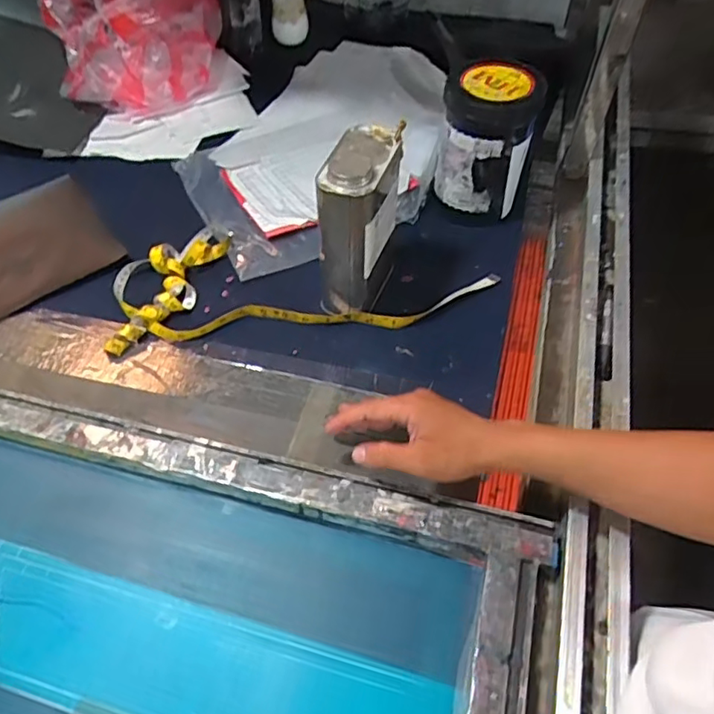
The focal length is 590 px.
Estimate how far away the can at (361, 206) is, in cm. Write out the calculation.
Opposite edges: (363, 125), (345, 312)
Real size ≈ 20.4 cm
Apparent size = sqrt((363 - 345)^2 + (312 - 125)^2) = 188 px
Distance from the camera = focal length * real size / apparent size = 590 * 20.4 / 188 = 64.0 cm
